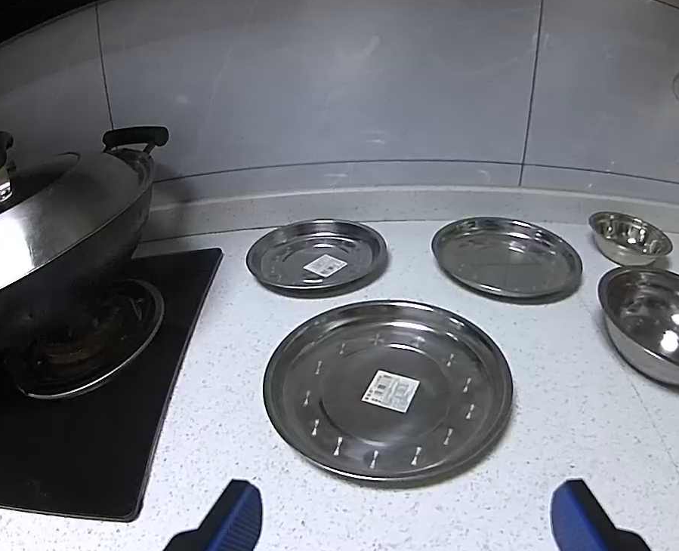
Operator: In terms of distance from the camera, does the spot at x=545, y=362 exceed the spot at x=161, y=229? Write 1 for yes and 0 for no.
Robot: 0
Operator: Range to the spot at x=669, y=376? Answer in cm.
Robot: About 33.4 cm.
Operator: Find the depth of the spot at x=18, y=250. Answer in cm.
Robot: Depth: 31.5 cm.
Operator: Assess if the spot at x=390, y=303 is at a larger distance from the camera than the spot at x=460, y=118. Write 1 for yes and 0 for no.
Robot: 0
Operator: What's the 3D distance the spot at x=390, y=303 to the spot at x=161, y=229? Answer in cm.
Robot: About 38.8 cm.
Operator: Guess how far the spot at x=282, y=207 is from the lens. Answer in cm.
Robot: Around 64.3 cm.
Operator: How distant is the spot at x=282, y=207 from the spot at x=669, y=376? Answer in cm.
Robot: Around 51.8 cm, point to point.
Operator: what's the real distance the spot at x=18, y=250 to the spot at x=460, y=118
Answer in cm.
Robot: The distance is about 52.8 cm.
